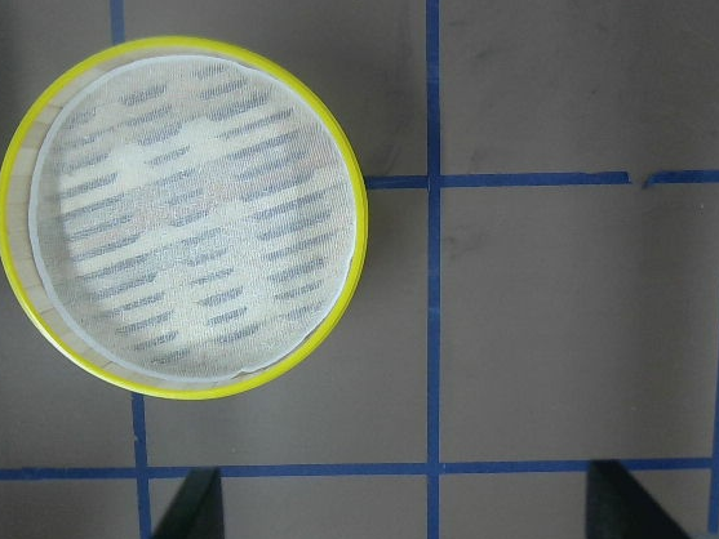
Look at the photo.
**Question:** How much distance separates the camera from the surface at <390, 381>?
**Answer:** 49.3 cm

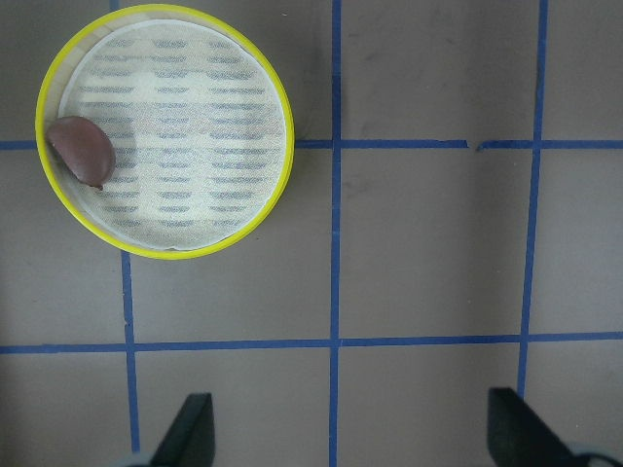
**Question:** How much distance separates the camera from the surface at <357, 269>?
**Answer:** 53.8 cm

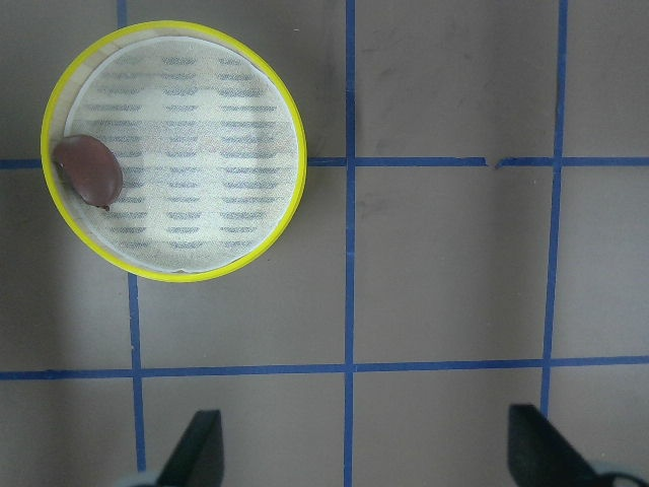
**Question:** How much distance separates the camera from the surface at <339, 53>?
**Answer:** 50.6 cm

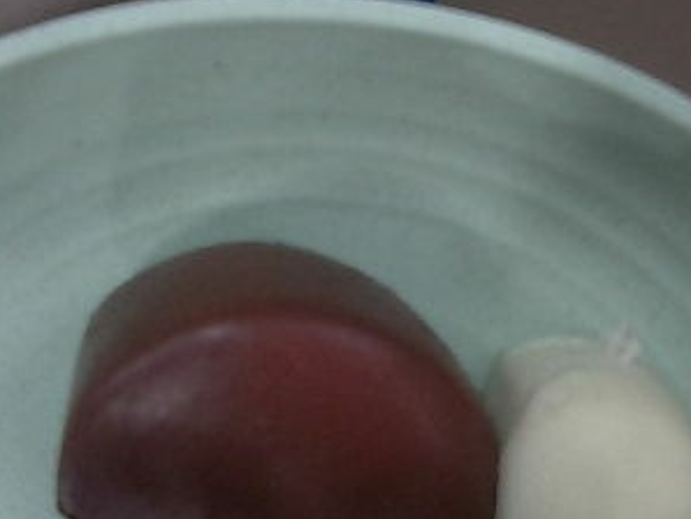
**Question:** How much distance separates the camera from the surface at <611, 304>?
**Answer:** 15.5 cm

